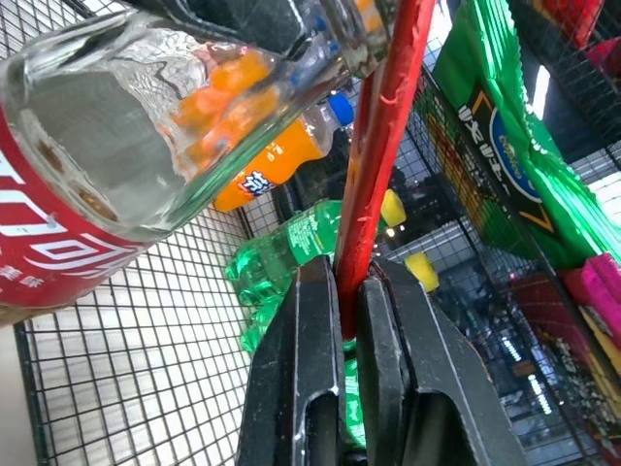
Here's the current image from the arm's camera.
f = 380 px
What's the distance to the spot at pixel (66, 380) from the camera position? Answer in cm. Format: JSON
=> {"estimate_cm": 15.9}
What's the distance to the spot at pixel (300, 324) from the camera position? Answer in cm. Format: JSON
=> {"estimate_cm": 6.9}
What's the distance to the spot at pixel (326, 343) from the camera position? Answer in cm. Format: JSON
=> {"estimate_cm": 6.5}
